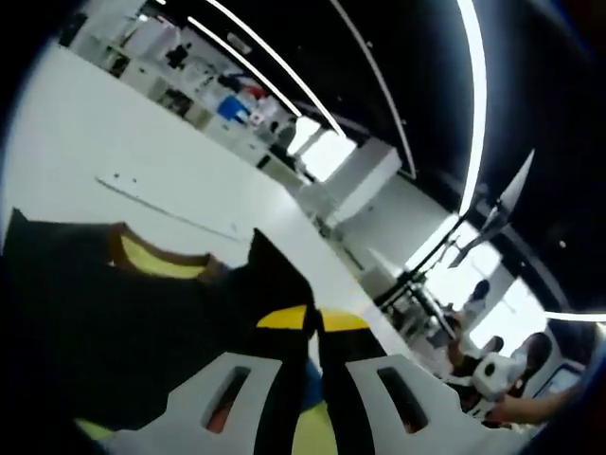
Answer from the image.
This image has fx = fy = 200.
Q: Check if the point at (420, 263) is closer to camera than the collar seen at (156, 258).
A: Nope
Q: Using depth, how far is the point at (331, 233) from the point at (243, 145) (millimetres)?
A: Roughly 2445 mm.
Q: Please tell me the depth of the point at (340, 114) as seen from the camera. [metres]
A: The point at (340, 114) sits about 4.647 m away.
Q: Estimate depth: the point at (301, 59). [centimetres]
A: Close to 329.6 cm.
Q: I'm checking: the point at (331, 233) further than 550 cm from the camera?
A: Nope
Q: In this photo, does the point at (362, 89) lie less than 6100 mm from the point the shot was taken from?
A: Yep
